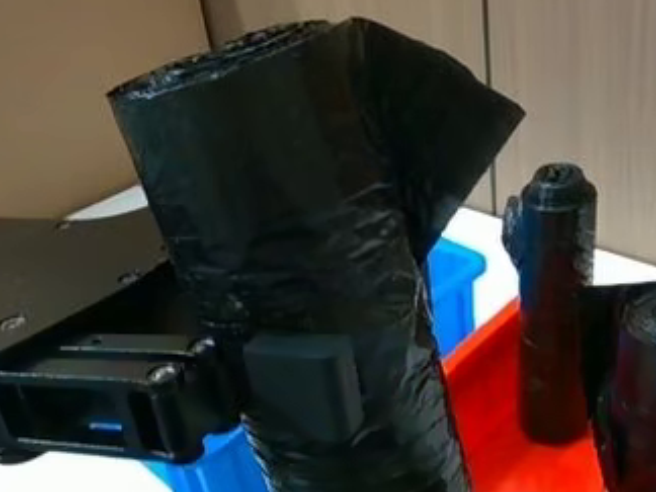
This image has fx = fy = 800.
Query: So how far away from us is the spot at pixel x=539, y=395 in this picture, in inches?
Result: 17.7 in or so.
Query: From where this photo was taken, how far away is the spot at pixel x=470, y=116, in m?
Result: Roughly 0.145 m.
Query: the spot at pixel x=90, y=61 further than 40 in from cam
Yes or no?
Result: No
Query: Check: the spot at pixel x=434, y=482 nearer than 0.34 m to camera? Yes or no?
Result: Yes
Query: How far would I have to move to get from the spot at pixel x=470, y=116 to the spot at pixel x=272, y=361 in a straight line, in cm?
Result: approx 5.6 cm
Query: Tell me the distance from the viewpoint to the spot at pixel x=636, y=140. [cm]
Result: The depth is 58.6 cm.
